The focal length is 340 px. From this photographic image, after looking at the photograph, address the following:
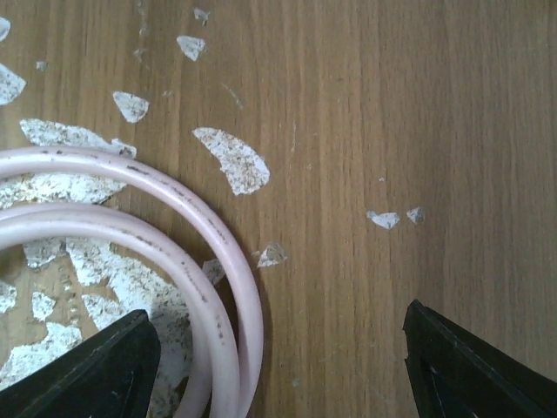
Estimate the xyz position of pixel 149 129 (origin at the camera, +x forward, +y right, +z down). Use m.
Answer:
(0.104, -0.040, -0.025)

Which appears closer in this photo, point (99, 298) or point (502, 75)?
point (99, 298)

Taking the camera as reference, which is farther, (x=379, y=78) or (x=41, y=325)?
(x=379, y=78)

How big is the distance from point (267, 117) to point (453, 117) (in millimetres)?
66

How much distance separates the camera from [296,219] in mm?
107

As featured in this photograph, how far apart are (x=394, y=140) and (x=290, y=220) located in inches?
1.78

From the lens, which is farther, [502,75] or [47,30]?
[502,75]

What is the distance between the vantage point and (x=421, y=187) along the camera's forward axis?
114mm

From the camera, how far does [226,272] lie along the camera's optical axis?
0.320 ft

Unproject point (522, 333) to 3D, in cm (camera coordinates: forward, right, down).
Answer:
(11.4, 8.2, 4.2)

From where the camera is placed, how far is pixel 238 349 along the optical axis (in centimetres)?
9.6

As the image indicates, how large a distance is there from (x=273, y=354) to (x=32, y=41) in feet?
0.39

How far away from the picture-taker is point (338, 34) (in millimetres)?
116

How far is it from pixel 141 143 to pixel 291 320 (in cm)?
7.1

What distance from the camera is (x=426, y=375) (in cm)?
8.2

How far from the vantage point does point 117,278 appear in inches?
3.87

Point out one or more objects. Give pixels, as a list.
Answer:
- pink cable [247,292]

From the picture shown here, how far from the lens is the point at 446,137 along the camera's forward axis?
11.8 centimetres
